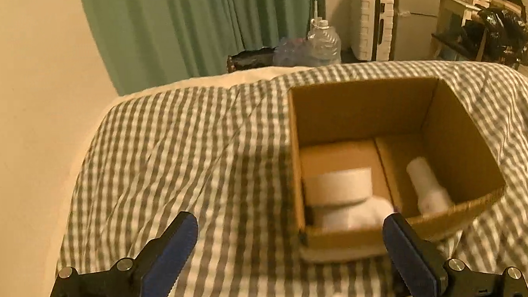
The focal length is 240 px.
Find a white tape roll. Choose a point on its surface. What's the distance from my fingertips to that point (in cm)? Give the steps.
Where the fingertips would meet: at (288, 210), depth: about 13.1 cm
White tape roll: at (345, 186), depth: about 22.8 cm
Ahead = object depth - fingertip depth = 22.8 - 13.1 = 9.7 cm
Right of the fingertips: about 5.5 cm
Down from the fingertips: about 0.3 cm
Straight-line distance = sqrt(ahead^2 + right^2 + down^2) = sqrt(9.7^2 + 5.5^2 + 0.3^2) = 11.2 cm
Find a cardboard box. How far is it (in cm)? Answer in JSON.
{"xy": [381, 123], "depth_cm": 34.0}
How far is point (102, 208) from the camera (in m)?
0.271
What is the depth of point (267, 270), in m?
0.233
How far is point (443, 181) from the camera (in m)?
0.293
